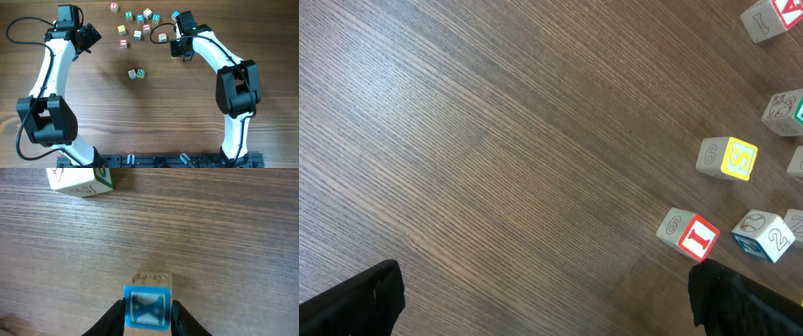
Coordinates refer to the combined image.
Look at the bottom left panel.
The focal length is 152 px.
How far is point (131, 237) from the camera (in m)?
0.122
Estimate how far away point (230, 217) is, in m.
0.109
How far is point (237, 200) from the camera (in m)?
0.106
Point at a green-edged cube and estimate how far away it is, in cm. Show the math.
Location: (80, 179)
Opposite edges: (49, 182), (113, 182)
Size in the image = 113 - 49 = 64 px
Physical size ≈ 4.1 cm
Distance from the camera = focal length × physical size / size in the image = 152 × 4.1 / 64 = 9.7 cm
